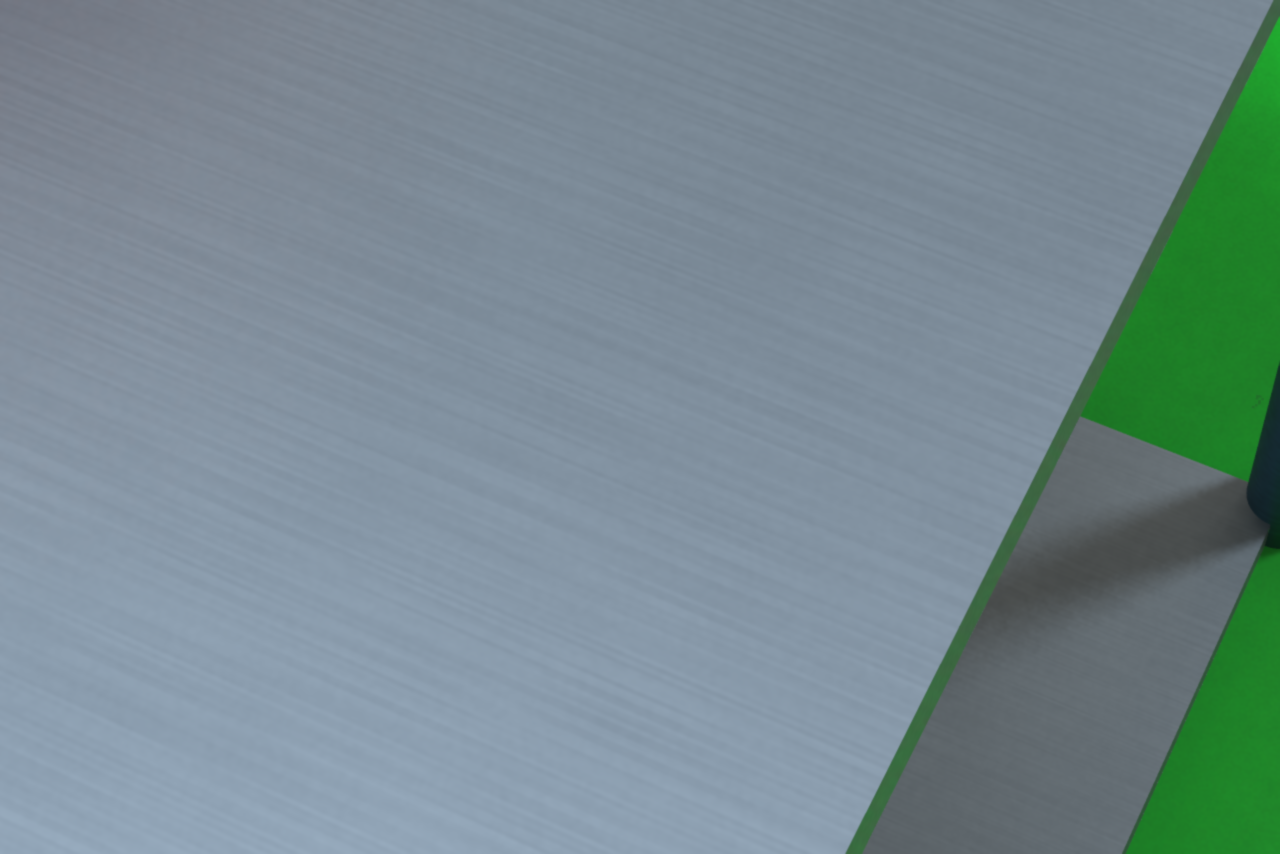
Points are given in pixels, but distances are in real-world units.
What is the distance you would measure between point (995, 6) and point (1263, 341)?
284 mm

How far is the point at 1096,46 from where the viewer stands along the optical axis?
27.4cm

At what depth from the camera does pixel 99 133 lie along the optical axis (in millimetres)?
272

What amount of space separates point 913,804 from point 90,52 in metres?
0.256

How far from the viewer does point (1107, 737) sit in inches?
19.73

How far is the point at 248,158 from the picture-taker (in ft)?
0.887

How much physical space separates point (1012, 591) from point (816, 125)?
256 mm

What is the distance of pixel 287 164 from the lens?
10.62 inches

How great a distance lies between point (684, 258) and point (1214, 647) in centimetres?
26.7

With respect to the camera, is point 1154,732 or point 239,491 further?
point 1154,732

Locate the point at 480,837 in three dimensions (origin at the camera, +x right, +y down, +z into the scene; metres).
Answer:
(-0.012, 0.031, 0.236)

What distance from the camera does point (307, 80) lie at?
275mm

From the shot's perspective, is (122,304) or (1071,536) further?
(1071,536)

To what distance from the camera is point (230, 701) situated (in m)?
0.242

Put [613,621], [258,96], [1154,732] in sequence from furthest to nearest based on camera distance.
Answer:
[1154,732]
[258,96]
[613,621]

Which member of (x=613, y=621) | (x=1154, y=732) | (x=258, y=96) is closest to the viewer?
(x=613, y=621)

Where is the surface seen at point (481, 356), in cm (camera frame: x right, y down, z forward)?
(-1.3, -0.6, 25.9)

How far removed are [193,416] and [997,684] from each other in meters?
0.271

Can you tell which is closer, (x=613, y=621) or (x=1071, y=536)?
(x=613, y=621)

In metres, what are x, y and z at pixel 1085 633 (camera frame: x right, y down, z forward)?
(0.073, 0.034, 0.511)

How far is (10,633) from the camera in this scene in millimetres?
246

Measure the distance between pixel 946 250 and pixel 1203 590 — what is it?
0.867 feet

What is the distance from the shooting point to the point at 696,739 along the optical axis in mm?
239
